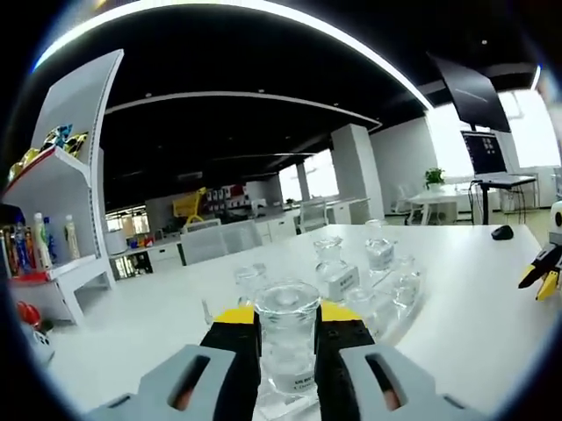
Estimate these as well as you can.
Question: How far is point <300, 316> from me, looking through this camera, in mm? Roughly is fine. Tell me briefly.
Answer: Maybe 87 millimeters.

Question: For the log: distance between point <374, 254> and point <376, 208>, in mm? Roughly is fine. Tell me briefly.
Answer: approx 4058 millimeters

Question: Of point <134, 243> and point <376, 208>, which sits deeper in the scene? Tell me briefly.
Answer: Point <376, 208>.

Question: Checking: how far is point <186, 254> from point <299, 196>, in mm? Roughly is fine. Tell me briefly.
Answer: 4798 millimeters

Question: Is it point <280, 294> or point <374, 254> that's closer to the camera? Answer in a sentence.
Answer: The closer one is point <280, 294>.

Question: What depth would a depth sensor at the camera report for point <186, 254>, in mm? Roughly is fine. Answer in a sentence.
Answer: I'd say 831 millimeters.

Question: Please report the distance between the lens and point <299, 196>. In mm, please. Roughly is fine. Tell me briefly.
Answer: 5493 millimeters, roughly.

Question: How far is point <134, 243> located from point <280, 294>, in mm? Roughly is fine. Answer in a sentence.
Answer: The distance is about 2742 millimeters.

